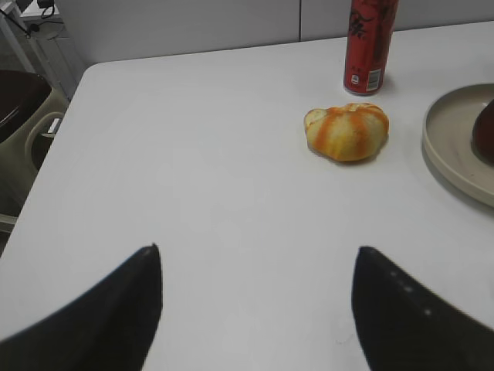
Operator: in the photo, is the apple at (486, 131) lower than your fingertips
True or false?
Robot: False.
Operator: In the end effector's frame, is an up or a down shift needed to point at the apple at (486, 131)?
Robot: Down.
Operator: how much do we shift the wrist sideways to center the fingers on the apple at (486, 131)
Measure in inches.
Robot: Right 10.0 inches.
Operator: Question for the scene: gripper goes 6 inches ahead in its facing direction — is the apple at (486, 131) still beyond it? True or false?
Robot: True.
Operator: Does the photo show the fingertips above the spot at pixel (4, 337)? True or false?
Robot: True.
